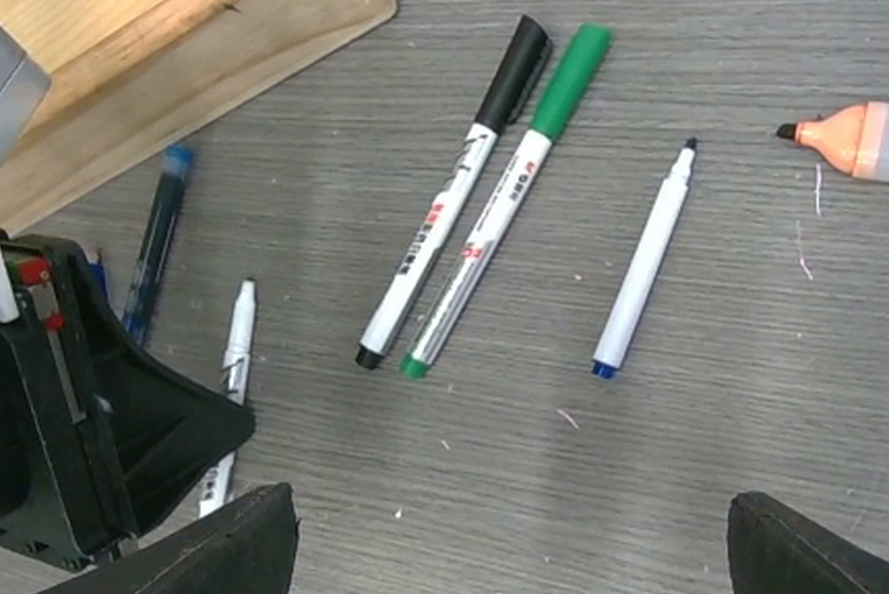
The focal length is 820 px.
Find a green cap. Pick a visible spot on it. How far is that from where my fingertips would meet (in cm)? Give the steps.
Where the fingertips would meet: pixel (508, 506), depth ≈ 14.9 cm
Green cap: pixel (584, 56), depth ≈ 28.4 cm
Ahead = object depth − fingertip depth = 28.4 − 14.9 = 13.5 cm
Right of the fingertips ≈ 2.5 cm
Down from the fingertips ≈ -14.1 cm
Total distance = √(ahead² + right² + down²) = √(13.5² + 2.5² + (-14.1)²) = 19.7 cm
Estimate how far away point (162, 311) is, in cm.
35.0
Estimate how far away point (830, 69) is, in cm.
26.7
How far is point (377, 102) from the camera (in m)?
0.32
